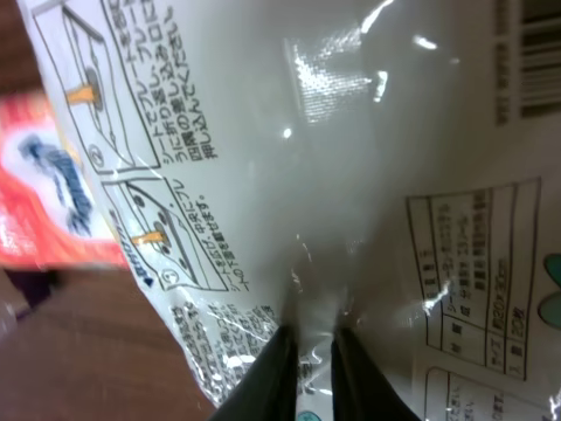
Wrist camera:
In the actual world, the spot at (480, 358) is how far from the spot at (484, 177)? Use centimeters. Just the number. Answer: 4.7
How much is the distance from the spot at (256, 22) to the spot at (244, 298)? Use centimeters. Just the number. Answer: 7.0
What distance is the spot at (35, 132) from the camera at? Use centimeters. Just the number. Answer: 9.8
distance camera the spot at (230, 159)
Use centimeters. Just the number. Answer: 9.3
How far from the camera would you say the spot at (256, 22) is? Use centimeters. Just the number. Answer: 8.0
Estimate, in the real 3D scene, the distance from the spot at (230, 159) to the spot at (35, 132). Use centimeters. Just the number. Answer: 4.9
